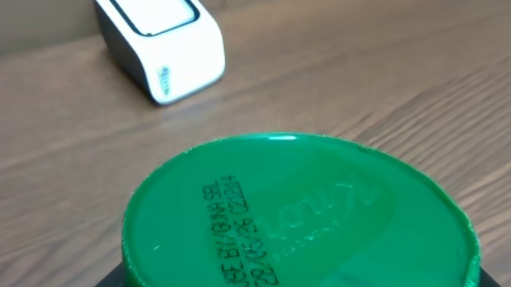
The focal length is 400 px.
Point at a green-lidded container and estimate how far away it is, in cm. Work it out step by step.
Location: (302, 254)
Edge pixels: (122, 244), (478, 244)
Span in pixels = 478 - 122 = 356 px
Actual span ≈ 6.5 cm
Distance = focal length × actual span / span in pixels = 400 × 6.5 / 356 = 7.3 cm
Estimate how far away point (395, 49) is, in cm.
51.2
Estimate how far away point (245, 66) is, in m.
0.454
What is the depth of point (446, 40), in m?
0.543
